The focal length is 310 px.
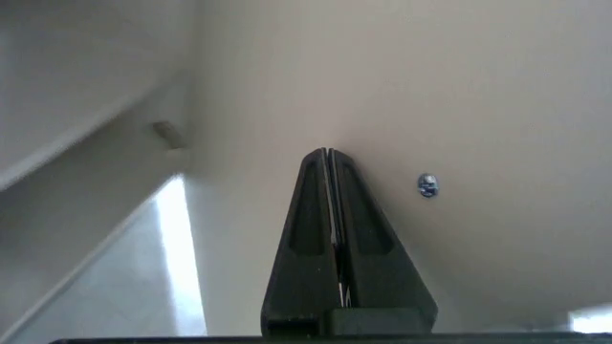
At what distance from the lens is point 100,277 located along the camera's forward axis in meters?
0.60

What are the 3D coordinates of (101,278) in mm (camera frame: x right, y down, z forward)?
(-389, 198, 597)

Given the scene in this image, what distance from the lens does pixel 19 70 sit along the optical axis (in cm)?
33.5

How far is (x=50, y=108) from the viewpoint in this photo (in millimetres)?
330

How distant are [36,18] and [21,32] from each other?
0.03m

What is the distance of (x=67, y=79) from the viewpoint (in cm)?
35.1

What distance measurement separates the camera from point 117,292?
601 millimetres

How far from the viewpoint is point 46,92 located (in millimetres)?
335

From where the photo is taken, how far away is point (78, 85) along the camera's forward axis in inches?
13.86

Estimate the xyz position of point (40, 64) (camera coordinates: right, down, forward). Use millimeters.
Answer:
(-294, -123, 347)

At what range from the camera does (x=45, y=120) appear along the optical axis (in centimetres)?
32.4
